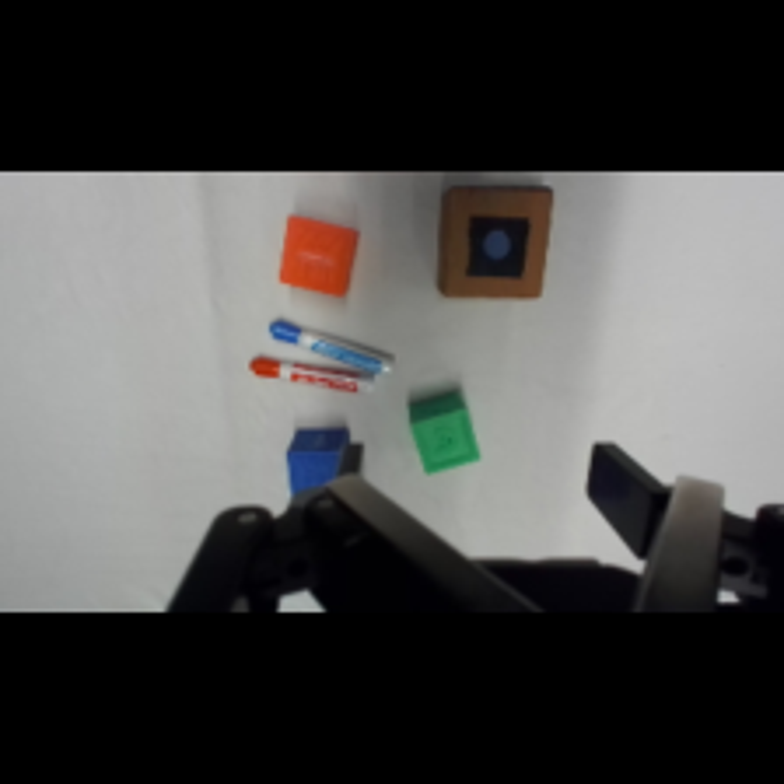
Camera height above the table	42.4 centimetres
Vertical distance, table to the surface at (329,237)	4.9 centimetres
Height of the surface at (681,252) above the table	0.0 centimetres
